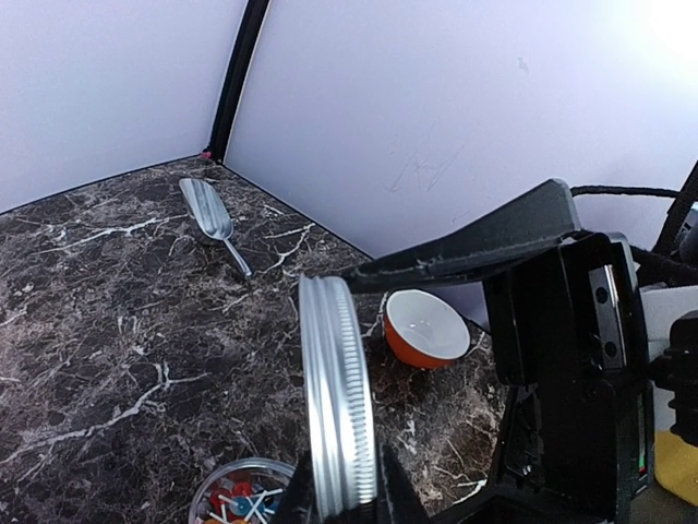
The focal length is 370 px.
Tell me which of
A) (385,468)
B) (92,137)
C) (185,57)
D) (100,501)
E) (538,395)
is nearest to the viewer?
(385,468)

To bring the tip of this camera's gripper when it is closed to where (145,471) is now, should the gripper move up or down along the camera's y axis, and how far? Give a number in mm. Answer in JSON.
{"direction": "down", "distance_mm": 117}

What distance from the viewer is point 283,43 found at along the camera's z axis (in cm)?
63.6

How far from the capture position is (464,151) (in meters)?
0.561

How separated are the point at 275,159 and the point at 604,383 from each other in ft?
2.374

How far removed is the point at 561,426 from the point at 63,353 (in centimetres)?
39.9

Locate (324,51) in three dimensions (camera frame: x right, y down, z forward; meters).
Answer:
(-0.028, -0.385, 0.607)

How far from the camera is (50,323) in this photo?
0.309 m

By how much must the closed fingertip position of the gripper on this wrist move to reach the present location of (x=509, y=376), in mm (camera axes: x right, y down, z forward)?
(71, -5, 54)

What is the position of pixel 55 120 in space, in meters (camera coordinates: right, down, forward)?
(-0.422, -0.212, 0.415)

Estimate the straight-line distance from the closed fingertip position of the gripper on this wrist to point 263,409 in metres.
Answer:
0.275

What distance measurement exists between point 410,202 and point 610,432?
0.570 meters

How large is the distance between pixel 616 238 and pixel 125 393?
0.374 metres

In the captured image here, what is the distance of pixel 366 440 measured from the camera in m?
0.066

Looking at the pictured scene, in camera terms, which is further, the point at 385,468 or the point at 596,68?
the point at 596,68

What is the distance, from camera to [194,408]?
313mm

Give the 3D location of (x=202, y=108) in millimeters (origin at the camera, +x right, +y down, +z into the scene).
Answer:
(-280, -315, 683)

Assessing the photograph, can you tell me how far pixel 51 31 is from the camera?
329 millimetres

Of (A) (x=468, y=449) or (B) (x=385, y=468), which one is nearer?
(B) (x=385, y=468)

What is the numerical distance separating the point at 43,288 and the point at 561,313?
474mm

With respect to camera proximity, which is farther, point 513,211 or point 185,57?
point 185,57

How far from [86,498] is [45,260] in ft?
0.974

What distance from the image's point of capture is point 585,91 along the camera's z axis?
0.433 metres

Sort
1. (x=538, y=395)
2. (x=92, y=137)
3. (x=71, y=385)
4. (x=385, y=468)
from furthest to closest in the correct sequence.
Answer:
(x=92, y=137) > (x=71, y=385) > (x=538, y=395) > (x=385, y=468)

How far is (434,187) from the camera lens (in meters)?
0.607

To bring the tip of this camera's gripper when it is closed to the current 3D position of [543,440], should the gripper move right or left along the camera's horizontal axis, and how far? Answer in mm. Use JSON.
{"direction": "right", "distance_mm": 79}

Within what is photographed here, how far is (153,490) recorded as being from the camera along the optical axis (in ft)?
0.779
